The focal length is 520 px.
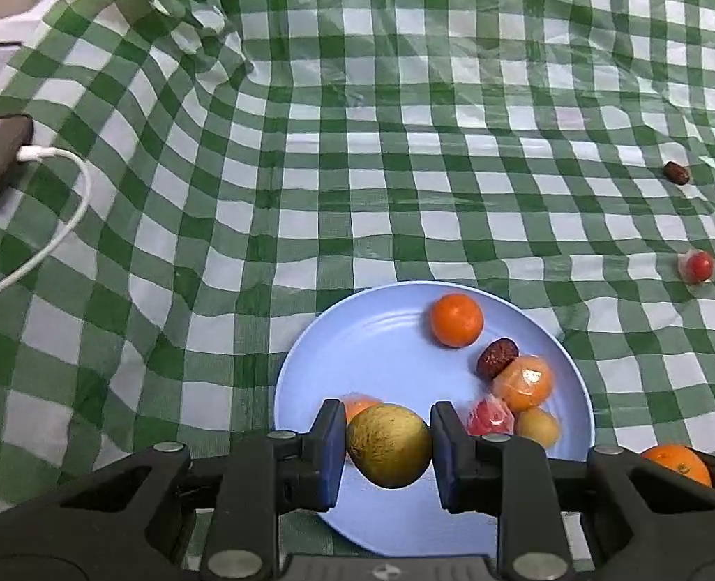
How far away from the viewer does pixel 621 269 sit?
0.41 metres

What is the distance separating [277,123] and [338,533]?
0.41m

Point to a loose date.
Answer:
(676,171)

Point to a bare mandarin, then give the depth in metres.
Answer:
[457,320], 0.345 metres

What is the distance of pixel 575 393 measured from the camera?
12.31 inches

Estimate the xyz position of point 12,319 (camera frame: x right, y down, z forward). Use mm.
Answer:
(-171, 14, 215)

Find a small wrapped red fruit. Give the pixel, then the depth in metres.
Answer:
[695, 266], 0.397 metres

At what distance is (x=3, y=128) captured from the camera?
0.796 ft

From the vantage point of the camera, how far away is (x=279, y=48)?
1.747ft

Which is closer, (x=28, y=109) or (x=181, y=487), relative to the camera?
(x=181, y=487)

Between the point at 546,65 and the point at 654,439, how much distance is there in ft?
1.46

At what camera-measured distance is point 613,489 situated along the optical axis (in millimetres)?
75

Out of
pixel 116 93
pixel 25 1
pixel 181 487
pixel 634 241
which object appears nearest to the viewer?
pixel 181 487

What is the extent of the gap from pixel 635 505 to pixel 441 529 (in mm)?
227

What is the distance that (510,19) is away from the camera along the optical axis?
52.9 cm

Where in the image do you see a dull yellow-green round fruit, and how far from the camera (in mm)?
(389, 444), 126 mm

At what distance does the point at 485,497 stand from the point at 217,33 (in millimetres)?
499

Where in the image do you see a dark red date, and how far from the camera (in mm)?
(497, 358), 332 mm

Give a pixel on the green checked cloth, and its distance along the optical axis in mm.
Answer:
[406, 101], 553 mm

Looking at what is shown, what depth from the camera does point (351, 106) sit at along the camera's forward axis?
551mm

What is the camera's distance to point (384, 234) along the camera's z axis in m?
0.43

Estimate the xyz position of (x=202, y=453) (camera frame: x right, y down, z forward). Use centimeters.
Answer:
(-9.3, 9.7, 29.0)

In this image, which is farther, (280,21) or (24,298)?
(280,21)
